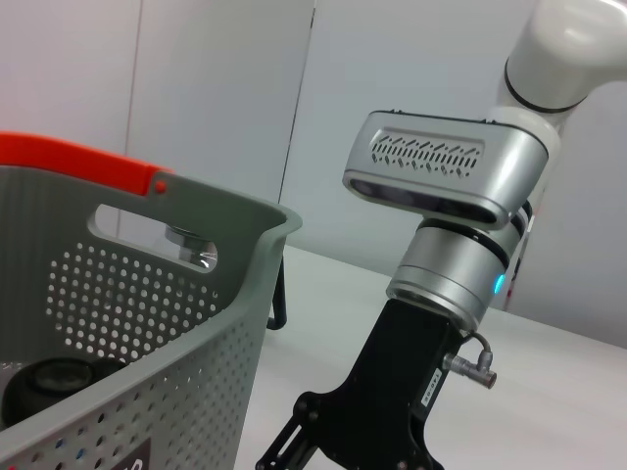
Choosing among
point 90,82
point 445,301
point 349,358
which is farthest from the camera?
point 349,358

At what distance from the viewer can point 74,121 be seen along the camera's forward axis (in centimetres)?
53.7

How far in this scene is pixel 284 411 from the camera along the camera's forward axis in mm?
512

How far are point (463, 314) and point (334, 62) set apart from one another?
2.161ft

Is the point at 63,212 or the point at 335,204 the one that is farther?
the point at 335,204

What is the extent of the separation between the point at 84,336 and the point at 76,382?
7.2 cm

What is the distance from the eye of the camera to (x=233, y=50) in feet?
2.418

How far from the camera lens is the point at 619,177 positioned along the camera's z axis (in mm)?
842

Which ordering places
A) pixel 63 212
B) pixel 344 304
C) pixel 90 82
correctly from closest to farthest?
pixel 63 212, pixel 90 82, pixel 344 304

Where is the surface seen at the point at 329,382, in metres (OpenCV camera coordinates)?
(0.022, 0.138, 0.572)

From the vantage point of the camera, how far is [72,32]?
50.5cm

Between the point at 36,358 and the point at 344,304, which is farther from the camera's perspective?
the point at 344,304

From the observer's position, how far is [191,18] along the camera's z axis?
644mm

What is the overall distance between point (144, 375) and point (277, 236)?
11.4cm

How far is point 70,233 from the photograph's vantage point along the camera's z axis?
45.8cm

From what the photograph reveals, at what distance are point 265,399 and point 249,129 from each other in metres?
0.428

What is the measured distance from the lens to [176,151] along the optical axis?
69.1 centimetres

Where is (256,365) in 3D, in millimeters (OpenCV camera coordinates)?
(-32, 80, 378)

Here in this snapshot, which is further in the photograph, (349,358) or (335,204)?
(335,204)

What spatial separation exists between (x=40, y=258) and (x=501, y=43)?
2.209 feet

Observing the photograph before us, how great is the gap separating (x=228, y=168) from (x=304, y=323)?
0.252 m

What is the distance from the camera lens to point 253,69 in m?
0.792

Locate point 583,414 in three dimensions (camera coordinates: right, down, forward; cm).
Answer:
(28.1, 17.9, 61.4)
